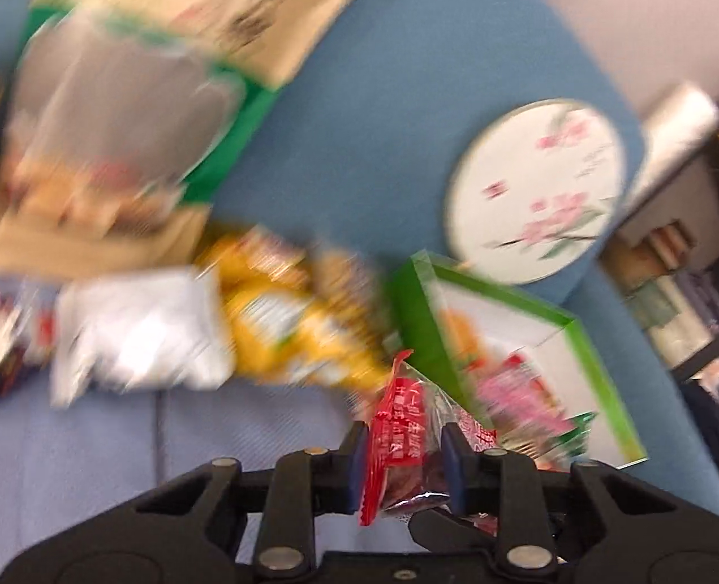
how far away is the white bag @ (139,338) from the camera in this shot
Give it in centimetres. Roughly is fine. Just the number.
18
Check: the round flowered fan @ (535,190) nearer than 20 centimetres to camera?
no
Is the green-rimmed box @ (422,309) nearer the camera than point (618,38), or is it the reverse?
green-rimmed box @ (422,309)
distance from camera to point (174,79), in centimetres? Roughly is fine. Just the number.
18
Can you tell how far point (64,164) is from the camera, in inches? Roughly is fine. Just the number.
7
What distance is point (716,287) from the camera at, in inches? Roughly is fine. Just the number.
32
